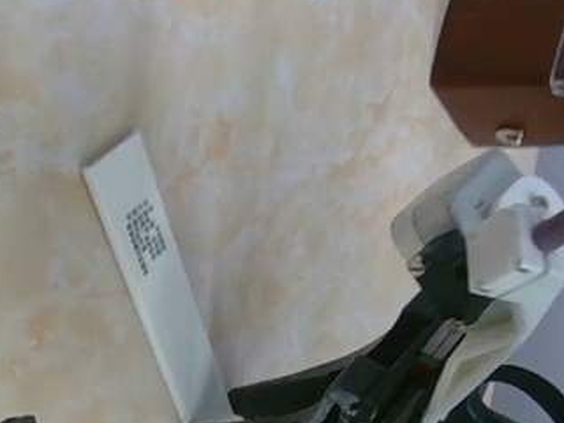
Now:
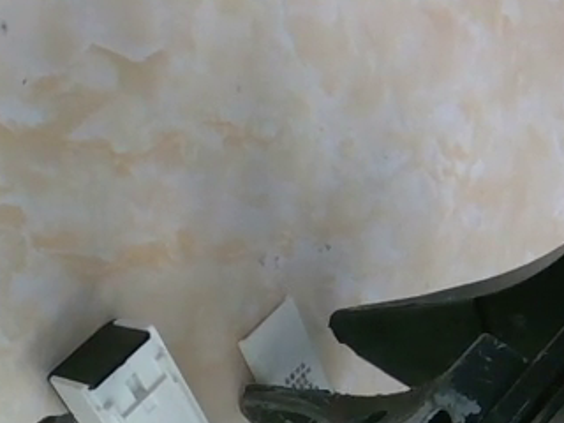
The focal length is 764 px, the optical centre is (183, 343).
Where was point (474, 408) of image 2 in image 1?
moved
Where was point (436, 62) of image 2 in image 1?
out of view
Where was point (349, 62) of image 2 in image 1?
out of view
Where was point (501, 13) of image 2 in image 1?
out of view
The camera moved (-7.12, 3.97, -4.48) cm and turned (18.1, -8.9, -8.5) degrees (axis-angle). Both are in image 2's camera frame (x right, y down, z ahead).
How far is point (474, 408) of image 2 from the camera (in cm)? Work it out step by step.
Match in image 1: it moved, so can't triangulate
Depth by eye: about 17.3 cm
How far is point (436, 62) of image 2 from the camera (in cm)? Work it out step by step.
Match in image 1: out of view, so can't triangulate
Depth by eye: about 32.3 cm
